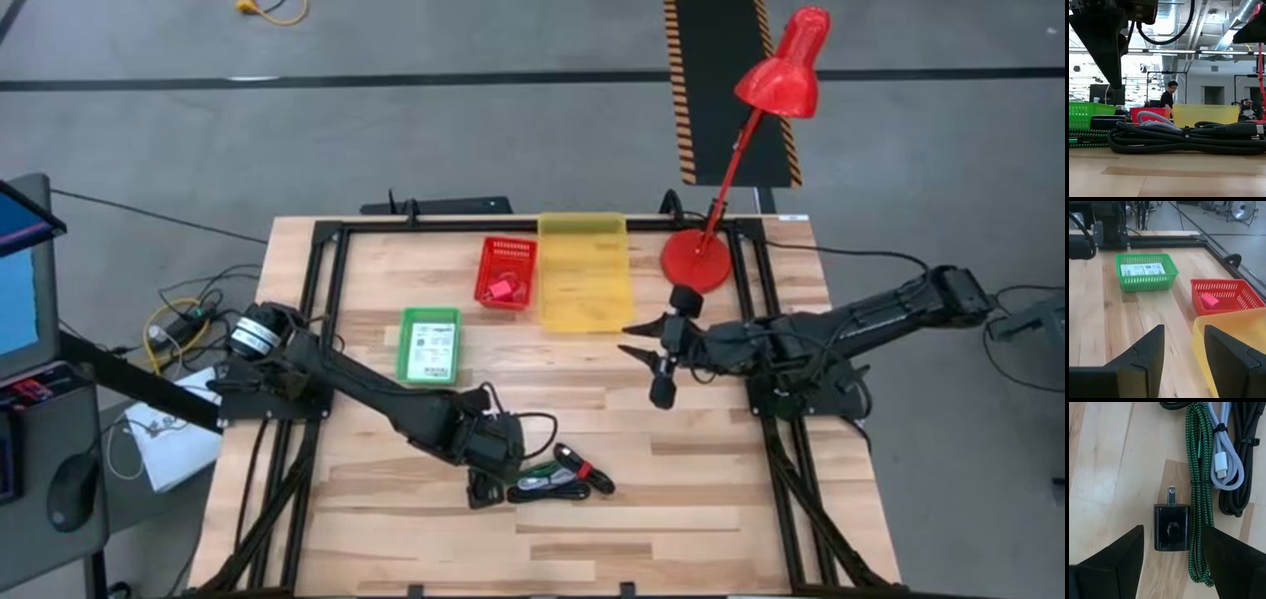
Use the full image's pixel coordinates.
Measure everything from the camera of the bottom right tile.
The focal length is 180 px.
Along the tool axis, the black charger block at column 1172, row 527 sits beyond the tool tip by 3.6 centimeters.
